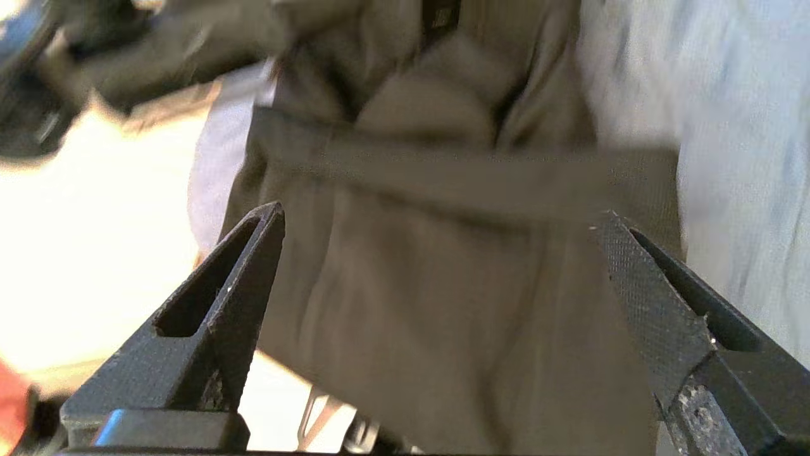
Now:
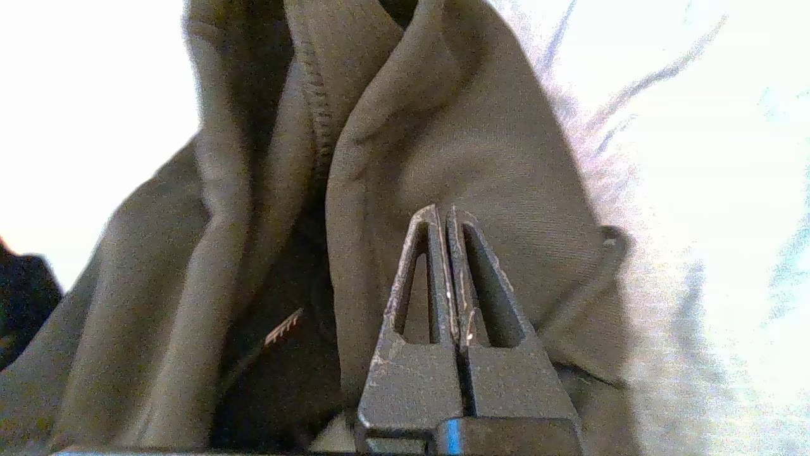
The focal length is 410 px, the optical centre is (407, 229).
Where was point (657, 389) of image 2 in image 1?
[601, 119]
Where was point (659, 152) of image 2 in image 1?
out of view
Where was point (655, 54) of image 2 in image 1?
out of view
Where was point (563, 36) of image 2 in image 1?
out of view
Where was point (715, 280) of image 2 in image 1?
[634, 44]
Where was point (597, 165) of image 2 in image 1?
out of view
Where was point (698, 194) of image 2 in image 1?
out of view
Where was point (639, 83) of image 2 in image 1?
out of view
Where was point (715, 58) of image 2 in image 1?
out of view
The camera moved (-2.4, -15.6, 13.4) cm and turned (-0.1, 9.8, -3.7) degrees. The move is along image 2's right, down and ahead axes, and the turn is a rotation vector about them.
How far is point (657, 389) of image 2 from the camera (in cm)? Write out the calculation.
Same point in image 1: (601, 119)
Lens distortion: small
Corrected for the turn = (601, 119) rotated by (0.1, -9.8, 3.7) degrees = (527, 135)
Disparity in y = 135 - 389 = -254 px
Pixels from centre = 135 - 229 = -94 px
Depth = (focal length * move down - pixels from centre * move ahead) / disparity = (410 * (-15.6) - (-94) * 13.4) / (-254) = (-6396 - (-1259.6)) / (-254) = -5136.4 / (-254) = 20.2 cm
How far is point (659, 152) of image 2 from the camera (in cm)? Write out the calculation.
Same point in image 1: out of view, so can't triangulate
Depth by eye ≈ 21.2 cm
